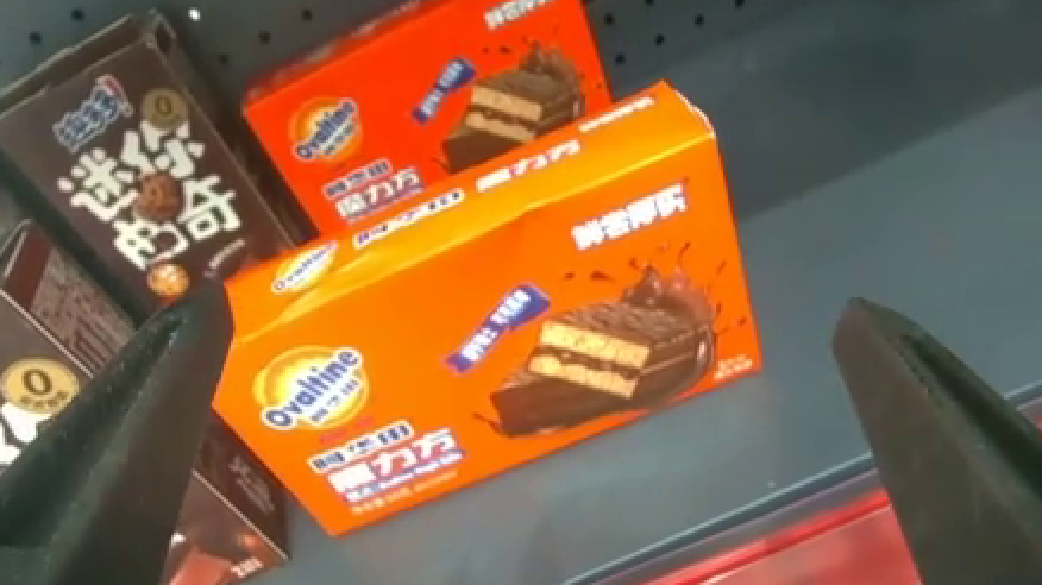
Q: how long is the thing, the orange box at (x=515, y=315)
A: about 17.1cm
